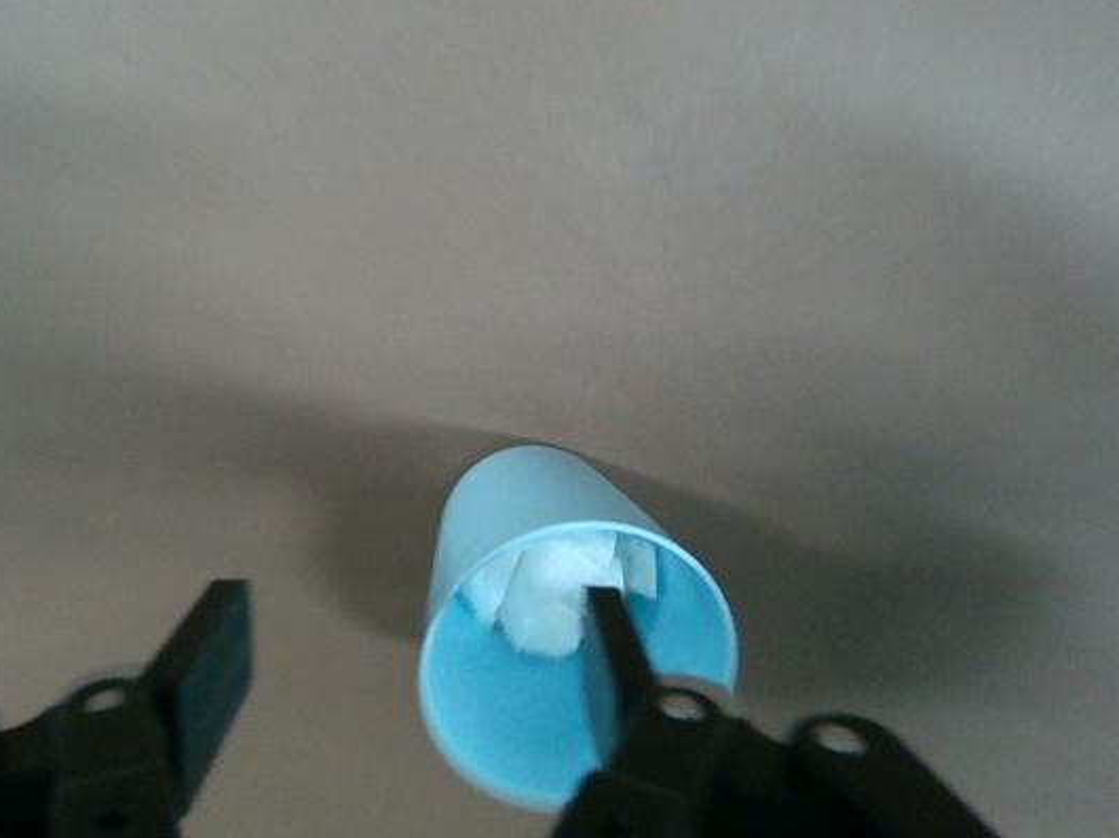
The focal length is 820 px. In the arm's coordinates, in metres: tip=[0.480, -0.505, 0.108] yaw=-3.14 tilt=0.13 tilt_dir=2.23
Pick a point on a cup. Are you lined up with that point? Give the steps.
Cup: pixel (505, 712)
Where the gripper would land: (408, 467)
Gap right in the picture ≈ 0.023 m
Gap up in the picture ≈ -0.043 m
Picture right, in the arm's axes = (cos(yaw), sin(yaw)) = (cos(-3.14), sin(-3.14)) = (-1.000, -0.002)
Picture up, in the arm's axes = (-sin(yaw), cos(yaw)) = (0.002, -1.000)
Move = gap right * picture right + gap up * picture up = 0.023 * (-1.000, -0.002) + (-0.043) * (0.002, -1.000) = (-0.023, 0.043) m
New position = tip + move = (0.480, -0.505) + (-0.023, 0.043) = (0.457, -0.462) m
Distance to move = sqrt((-0.023)^2 + 0.043^2) = 0.049 m
Lined up (within 0.02 m)? 0.049 >= 0.02, so no
